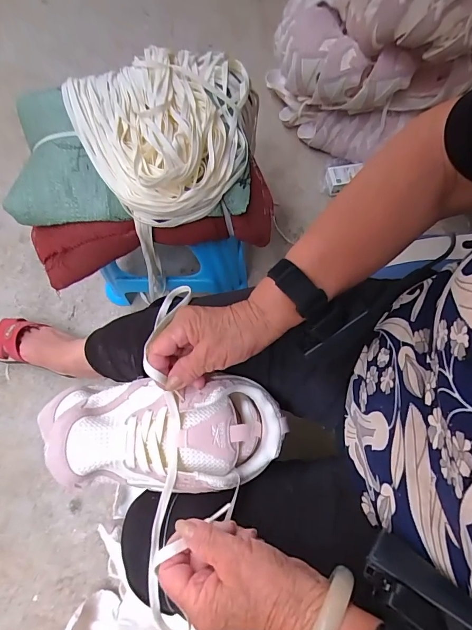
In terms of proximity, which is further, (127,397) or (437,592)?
(127,397)

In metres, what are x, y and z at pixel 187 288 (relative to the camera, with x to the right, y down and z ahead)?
(-0.060, -0.032, 0.445)

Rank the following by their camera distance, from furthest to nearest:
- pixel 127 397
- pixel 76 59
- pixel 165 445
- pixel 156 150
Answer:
pixel 76 59
pixel 156 150
pixel 127 397
pixel 165 445

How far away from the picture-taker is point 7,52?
3.480 ft

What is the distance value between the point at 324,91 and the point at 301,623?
0.88 meters

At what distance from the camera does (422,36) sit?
623mm

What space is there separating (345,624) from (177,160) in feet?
1.56

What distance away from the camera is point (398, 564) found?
0.815 ft

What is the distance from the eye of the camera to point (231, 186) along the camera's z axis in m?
0.51

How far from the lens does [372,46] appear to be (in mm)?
704

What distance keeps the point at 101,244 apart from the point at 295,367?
0.34 m

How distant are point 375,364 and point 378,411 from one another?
0.138ft

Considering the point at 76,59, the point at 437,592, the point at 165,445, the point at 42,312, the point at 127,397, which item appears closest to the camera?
the point at 437,592

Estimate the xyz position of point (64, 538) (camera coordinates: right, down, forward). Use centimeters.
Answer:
(-30.9, 40.2, 64.9)

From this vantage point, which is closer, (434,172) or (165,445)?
(434,172)

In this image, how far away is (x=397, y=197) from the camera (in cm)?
27.8

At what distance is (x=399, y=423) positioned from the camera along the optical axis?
27.8 centimetres

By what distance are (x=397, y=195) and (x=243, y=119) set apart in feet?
1.20

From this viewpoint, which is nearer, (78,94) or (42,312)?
(78,94)

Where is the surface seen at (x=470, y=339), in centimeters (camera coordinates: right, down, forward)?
(14.0, 1.5, 21.5)

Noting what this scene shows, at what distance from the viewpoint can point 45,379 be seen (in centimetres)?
73.3

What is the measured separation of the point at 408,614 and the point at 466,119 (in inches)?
12.46

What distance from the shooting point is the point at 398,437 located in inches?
10.90
